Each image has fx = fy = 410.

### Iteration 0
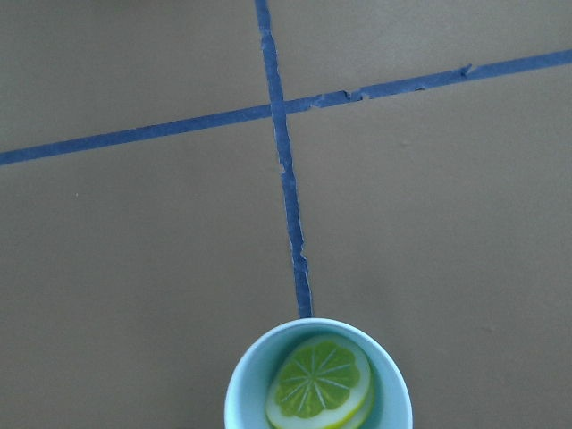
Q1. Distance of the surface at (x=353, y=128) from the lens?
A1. 11 inches

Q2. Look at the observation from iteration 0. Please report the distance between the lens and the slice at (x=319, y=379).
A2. 9 inches


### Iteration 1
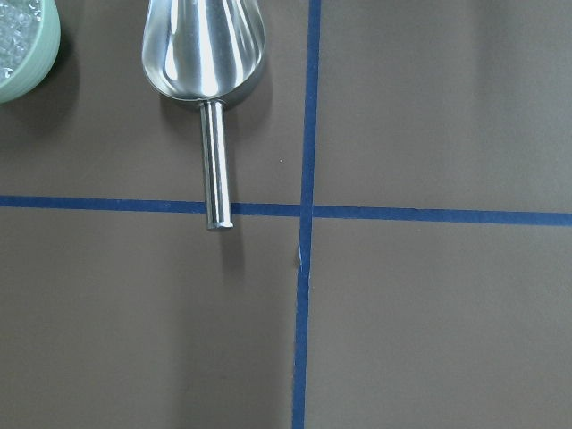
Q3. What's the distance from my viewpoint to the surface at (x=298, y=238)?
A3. 13 inches

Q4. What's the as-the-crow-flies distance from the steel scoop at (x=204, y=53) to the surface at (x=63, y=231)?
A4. 8 inches

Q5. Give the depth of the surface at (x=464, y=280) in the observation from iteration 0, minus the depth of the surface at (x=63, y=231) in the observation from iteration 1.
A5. -4 inches

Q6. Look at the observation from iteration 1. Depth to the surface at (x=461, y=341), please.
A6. 13 inches

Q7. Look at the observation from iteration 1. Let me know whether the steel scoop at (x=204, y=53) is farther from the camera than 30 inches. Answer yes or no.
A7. no

